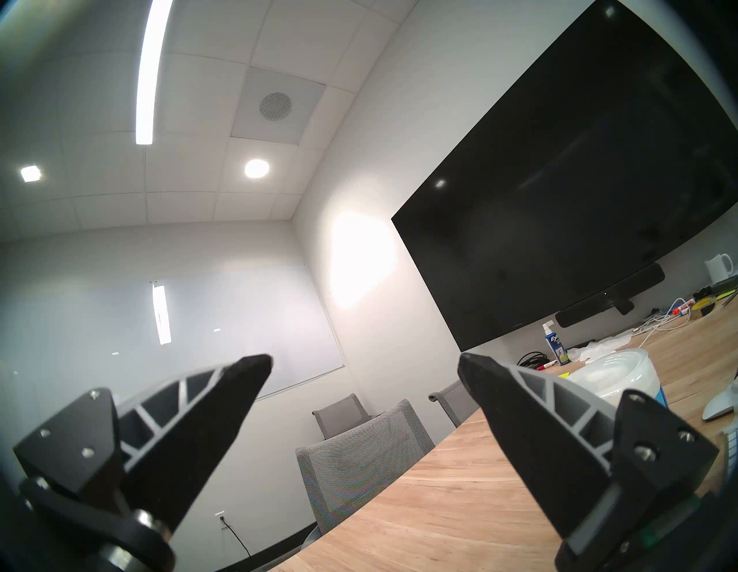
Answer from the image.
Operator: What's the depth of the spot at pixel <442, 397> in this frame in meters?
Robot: 1.11
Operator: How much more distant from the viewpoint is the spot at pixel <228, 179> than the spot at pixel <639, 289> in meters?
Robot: 1.47
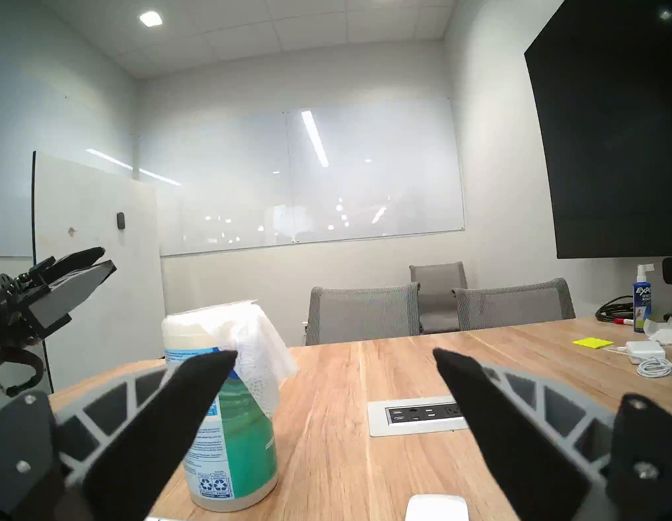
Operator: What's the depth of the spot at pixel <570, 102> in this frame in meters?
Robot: 1.06
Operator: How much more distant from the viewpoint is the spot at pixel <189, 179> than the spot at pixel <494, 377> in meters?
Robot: 2.84
